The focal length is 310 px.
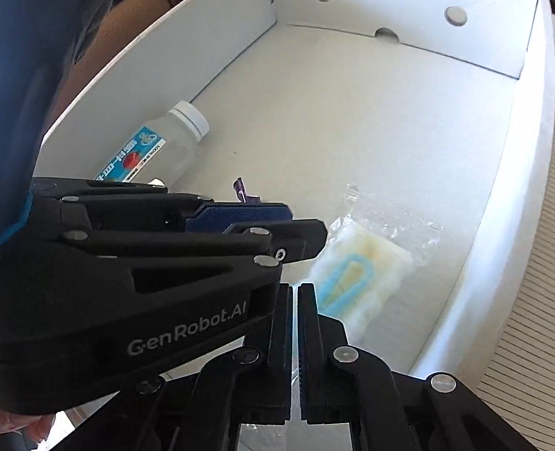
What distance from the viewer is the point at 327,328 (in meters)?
0.095

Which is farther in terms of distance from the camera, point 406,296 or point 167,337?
point 406,296

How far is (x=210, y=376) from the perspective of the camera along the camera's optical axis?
0.239ft

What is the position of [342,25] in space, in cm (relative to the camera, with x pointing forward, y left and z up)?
(29.0, -7.0, 21.8)

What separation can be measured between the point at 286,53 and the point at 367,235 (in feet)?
0.745

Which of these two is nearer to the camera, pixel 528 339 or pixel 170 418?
pixel 170 418

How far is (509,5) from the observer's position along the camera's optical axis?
0.506 feet

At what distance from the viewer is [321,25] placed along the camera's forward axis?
1.005 feet

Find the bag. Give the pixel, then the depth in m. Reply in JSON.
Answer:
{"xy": [371, 257], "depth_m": 0.193}

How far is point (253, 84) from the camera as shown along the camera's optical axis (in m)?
0.299

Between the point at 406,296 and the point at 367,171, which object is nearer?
the point at 406,296

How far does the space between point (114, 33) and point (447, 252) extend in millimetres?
876

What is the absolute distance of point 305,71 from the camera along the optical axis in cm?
28.7

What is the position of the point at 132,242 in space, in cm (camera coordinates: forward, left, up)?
(7.9, 3.9, -0.5)

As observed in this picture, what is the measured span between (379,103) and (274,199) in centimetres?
12.2

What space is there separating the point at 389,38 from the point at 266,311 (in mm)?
308

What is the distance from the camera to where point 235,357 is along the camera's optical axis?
0.081 m

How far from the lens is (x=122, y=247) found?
78 mm
